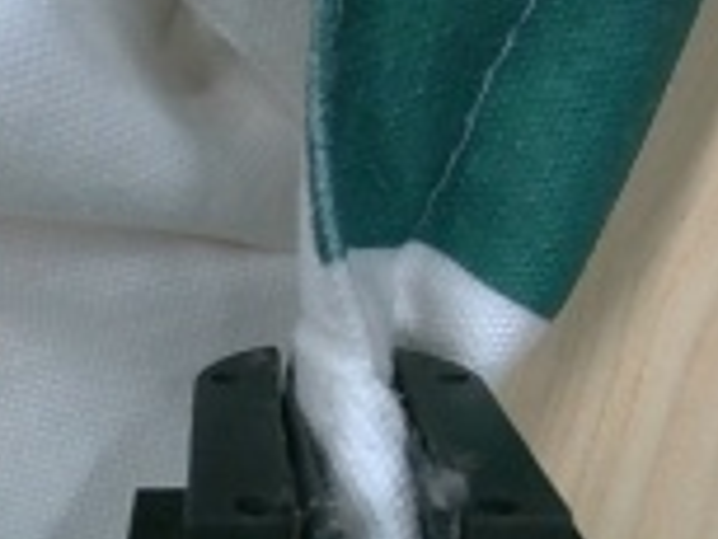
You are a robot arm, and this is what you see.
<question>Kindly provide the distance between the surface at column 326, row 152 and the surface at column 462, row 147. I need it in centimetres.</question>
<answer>about 1.5 cm</answer>
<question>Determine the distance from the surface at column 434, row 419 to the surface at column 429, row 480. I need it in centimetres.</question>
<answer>about 0.8 cm</answer>
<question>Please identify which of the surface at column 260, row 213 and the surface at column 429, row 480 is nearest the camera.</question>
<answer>the surface at column 429, row 480</answer>
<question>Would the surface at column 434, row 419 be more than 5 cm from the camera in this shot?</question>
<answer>yes</answer>
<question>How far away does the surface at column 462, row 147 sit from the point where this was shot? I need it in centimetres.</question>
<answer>about 10.4 cm</answer>
